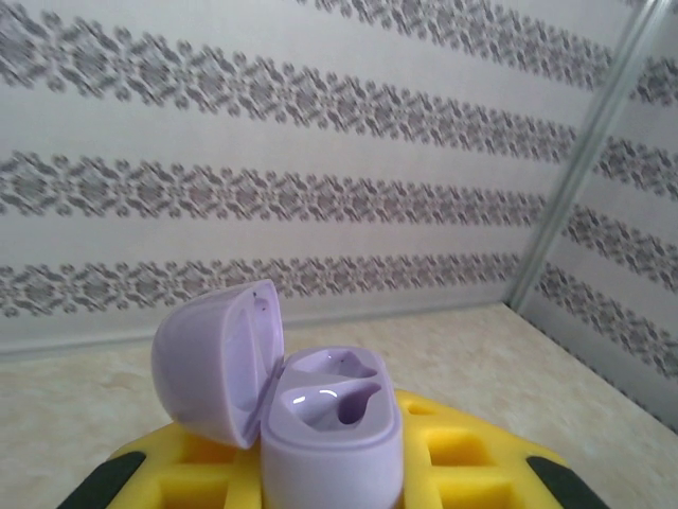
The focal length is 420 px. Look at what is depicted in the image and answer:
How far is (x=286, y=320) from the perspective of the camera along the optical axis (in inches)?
26.61

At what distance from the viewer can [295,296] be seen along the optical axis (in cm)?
67.2

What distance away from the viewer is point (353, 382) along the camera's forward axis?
0.072 metres

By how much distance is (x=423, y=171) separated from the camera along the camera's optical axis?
668mm

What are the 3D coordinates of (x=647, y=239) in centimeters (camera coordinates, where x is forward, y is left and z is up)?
(71.2, -54.6, 3.3)

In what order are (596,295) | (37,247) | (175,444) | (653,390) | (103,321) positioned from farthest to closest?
1. (596,295)
2. (653,390)
3. (103,321)
4. (37,247)
5. (175,444)

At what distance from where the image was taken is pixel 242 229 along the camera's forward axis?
0.576 metres

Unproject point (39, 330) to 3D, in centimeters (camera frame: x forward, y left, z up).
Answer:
(51.5, 36.5, -9.0)

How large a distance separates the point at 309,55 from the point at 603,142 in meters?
0.598

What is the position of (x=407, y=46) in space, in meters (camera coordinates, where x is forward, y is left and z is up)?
(0.553, -0.101, 0.283)

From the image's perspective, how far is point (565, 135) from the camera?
30.40 inches

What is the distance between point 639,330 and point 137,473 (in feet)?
2.895

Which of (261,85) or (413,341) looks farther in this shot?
(413,341)

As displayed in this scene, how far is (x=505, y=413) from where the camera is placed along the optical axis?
1.929 ft

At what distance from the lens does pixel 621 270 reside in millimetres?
751

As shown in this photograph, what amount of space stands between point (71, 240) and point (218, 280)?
0.623 ft

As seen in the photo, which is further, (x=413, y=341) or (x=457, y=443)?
(x=413, y=341)

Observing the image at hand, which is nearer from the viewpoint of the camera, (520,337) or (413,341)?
(413,341)

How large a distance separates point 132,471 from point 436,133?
653 millimetres

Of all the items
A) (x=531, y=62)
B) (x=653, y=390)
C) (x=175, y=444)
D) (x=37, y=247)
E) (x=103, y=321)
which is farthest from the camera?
(x=653, y=390)

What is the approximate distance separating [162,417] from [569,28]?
80.9 cm

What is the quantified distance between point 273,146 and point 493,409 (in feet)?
1.549

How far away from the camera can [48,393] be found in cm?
45.3
